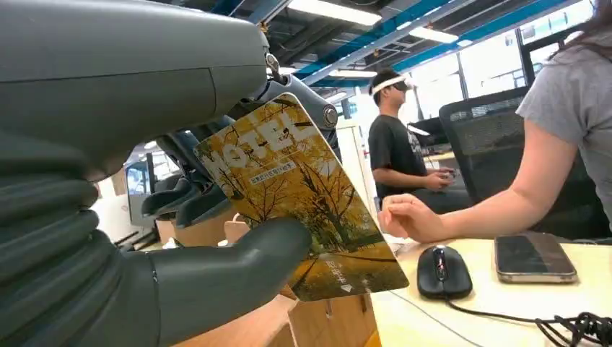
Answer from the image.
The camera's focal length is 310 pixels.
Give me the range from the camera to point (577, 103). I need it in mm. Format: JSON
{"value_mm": 485}
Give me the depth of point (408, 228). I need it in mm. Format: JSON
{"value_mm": 522}
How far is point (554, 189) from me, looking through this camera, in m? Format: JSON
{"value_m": 0.528}
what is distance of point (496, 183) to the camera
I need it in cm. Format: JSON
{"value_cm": 79.6}
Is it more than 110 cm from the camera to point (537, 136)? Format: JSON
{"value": false}
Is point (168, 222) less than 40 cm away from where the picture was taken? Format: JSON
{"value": false}
